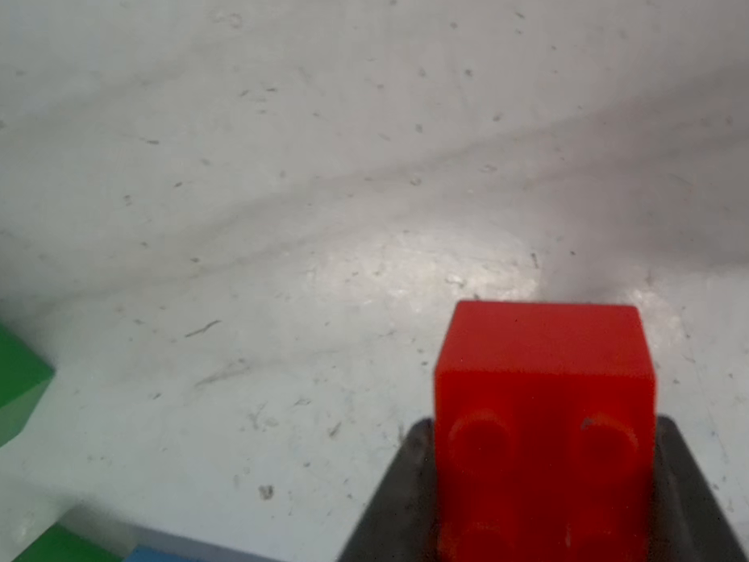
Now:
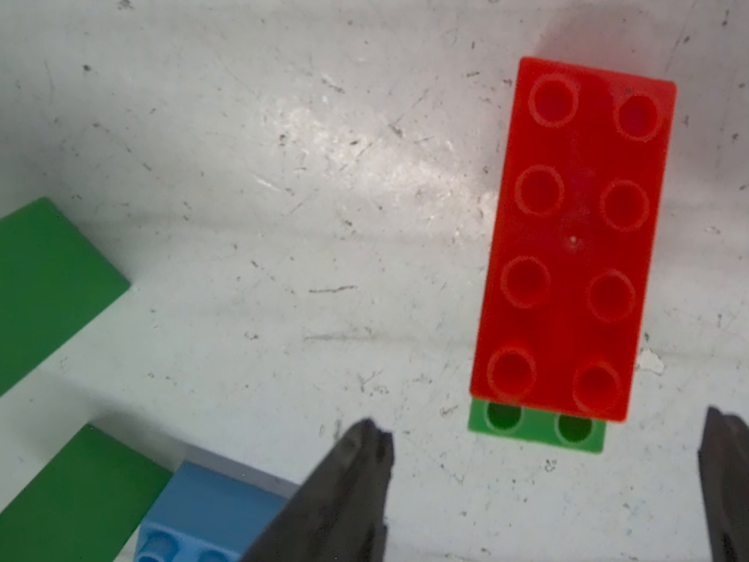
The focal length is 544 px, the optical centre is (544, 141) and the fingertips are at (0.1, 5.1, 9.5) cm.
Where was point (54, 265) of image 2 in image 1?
out of view
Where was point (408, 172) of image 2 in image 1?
[227, 197]
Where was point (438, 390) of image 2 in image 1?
[318, 410]
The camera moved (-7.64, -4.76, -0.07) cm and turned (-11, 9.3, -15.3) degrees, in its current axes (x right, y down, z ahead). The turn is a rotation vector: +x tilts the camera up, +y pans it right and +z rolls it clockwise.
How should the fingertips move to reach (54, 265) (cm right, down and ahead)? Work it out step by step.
Same point in image 1: out of view, so can't triangulate
Estimated depth ≈ 13.9 cm
Right of the camera ≈ -12.6 cm
Down from the camera ≈ 3.0 cm
Offset = (right, down, depth) - fingertips = (-12.6, 3.0, 13.9) - (0.1, 5.1, 9.5) = (-12.7, -2.1, 4.4) cm
If I closed now, would that point be between the fingertips? no
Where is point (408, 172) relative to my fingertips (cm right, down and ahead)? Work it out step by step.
Same point in image 1: (227, 197)
Lens distortion: small
Without the rotation = (227, 197) rotated by (11, -9.3, 15.3) degrees = (100, -17)
Disparity in x = 100 - 408 = -308 px
Pixels from centre = 100 - 544 = -444 px
Depth = (focal length * move right - pixels from centre * move ahead) / disparity = (544 * (-7.64) - (-444) * (-0.07)) / (-308) = (-4156.16 - 31.08) / (-308) = -4187.24 / (-308) = 13.6 cm
Right of the camera = (x - centre x) * depth / focal length = (408 - 544) * 13.6 / 544 = -3.4 cm
Down from the camera = (y - centre y) * depth / focal length = (172 - 141) * 13.6 / 544 = 0.8 cm
Offset = (right, down, depth) - fingertips = (-3.4, 0.8, 13.6) - (0.1, 5.1, 9.5) = (-3.5, -4.3, 4.1) cm
If I closed now, would that point be between the fingertips? no
